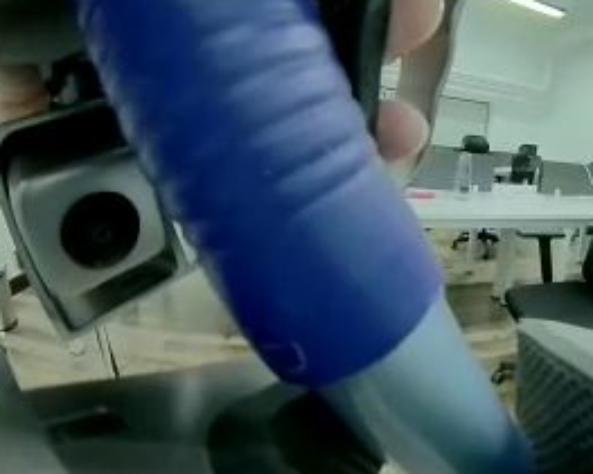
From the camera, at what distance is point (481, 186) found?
2102 mm

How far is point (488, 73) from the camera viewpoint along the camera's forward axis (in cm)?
450.5

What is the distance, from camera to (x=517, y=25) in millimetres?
4069

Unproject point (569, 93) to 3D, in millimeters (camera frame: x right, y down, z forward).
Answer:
(4239, -2237, 3887)

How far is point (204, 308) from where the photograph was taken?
2.811 meters

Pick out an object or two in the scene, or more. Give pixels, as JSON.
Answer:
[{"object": "handle", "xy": [228, 118]}]

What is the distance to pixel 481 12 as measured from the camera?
4.103 meters

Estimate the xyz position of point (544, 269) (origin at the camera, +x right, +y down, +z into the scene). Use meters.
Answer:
(1.216, 0.231, 1.441)

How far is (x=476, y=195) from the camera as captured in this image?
204.0 centimetres

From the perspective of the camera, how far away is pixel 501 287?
7.637 ft

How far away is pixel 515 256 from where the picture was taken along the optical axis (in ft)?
7.345
